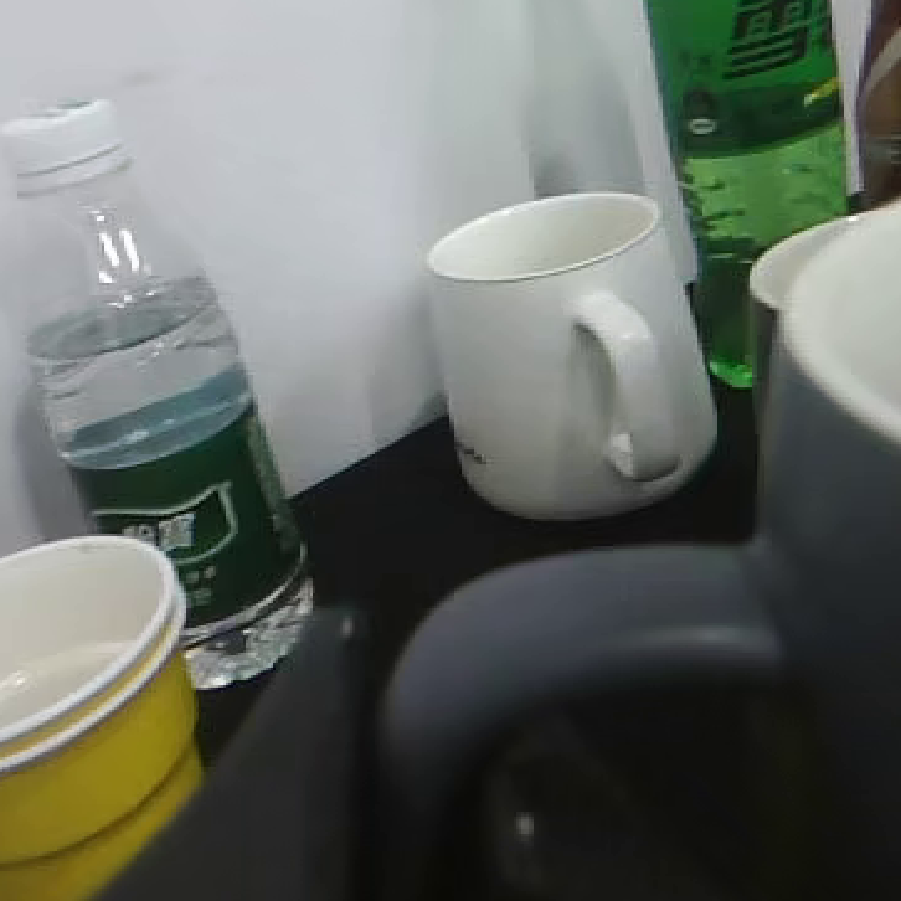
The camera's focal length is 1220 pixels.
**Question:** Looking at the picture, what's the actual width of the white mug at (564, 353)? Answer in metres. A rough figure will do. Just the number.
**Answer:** 0.08

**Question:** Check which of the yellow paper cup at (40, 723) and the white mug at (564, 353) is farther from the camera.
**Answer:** white mug

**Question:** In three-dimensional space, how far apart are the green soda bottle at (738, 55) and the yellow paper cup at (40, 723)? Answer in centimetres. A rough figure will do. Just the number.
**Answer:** 30

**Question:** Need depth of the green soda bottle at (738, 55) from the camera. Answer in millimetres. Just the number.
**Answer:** 392

